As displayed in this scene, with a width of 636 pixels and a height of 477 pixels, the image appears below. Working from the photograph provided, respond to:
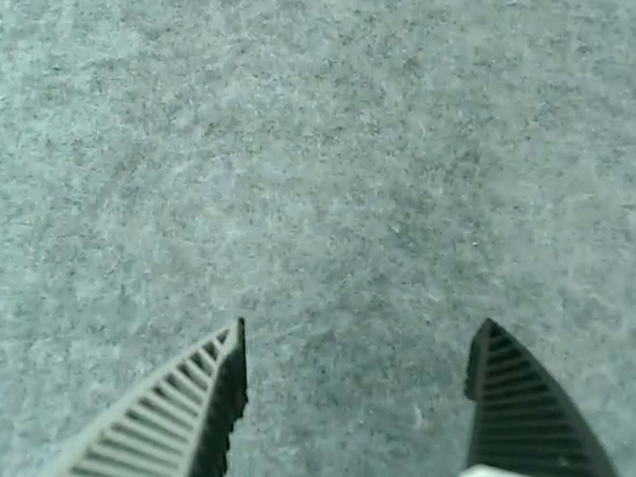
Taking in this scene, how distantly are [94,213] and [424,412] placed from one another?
5.40 inches

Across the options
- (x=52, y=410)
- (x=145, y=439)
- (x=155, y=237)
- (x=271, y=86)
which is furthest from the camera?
(x=271, y=86)

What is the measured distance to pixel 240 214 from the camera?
8.03 inches

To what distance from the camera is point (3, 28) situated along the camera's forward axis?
213 millimetres

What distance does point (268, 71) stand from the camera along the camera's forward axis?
22.3cm

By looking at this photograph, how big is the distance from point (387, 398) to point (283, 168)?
0.307 feet

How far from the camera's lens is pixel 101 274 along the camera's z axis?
0.626 ft

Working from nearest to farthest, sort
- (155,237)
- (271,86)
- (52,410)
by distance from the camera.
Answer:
(52,410) → (155,237) → (271,86)

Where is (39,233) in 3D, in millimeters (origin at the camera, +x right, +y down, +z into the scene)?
(-99, -2, 192)

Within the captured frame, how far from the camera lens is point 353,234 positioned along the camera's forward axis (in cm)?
20.8

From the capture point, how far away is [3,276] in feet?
0.612

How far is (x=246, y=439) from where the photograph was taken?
0.182m

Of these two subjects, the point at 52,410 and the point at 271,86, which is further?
the point at 271,86

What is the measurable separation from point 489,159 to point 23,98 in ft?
0.602

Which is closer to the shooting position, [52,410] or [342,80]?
[52,410]

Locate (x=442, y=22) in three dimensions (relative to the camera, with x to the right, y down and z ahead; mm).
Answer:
(54, -94, 242)

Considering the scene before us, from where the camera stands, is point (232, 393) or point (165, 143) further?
point (165, 143)

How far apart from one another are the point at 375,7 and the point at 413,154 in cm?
7.0

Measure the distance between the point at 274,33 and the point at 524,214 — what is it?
0.126 m

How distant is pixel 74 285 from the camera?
0.619ft

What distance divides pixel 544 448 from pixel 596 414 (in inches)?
5.37

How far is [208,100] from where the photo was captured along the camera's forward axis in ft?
0.707

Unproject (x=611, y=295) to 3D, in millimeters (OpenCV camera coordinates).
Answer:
(113, 22, 215)
